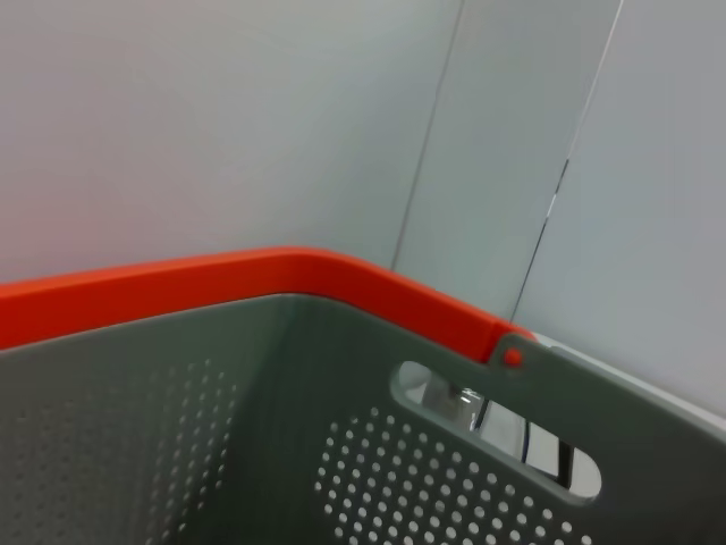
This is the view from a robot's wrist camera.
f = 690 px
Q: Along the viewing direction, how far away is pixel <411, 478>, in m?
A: I'd estimate 0.372 meters.
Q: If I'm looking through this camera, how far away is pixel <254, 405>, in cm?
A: Looks like 38.3 centimeters.
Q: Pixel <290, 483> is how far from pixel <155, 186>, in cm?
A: My estimate is 19.1 centimeters.
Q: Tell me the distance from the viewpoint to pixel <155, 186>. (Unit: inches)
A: I'd say 12.4 inches.
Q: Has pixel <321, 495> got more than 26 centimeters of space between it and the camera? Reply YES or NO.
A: YES
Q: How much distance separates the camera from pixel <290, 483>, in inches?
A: I'd estimate 15.9 inches.
